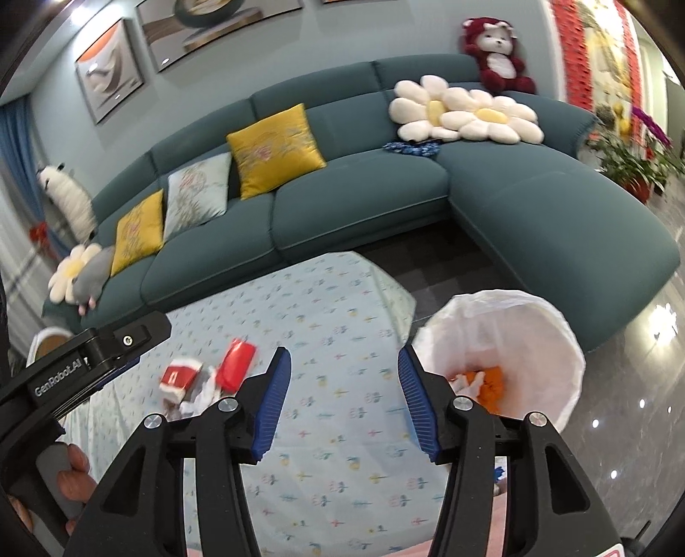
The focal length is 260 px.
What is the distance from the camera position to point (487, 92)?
3.710ft

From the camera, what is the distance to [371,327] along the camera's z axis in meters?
0.435

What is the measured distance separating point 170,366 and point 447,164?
111.8cm

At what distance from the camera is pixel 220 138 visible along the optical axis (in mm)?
1209

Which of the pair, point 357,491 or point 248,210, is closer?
point 357,491

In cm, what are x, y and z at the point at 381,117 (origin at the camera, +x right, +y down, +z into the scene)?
(19.7, -91.1, 120.1)

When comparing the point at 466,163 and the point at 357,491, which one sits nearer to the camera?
the point at 357,491

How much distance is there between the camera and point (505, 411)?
1.338 ft

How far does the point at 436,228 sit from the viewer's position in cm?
127.6

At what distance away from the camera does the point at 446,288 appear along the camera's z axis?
1010mm

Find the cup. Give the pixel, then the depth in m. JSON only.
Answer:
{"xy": [180, 375], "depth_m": 0.416}

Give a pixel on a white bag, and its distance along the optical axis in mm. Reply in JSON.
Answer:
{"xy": [505, 339], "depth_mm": 404}

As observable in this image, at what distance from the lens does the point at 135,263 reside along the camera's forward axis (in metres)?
1.114

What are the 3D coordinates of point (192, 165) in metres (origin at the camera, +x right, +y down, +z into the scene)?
(-0.830, -0.673, 1.168)

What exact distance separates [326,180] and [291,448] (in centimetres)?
96.6

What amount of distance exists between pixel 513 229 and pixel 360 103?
3.596ft

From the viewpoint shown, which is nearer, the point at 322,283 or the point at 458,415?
the point at 458,415

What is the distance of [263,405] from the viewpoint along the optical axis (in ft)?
0.272

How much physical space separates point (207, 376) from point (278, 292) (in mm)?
234
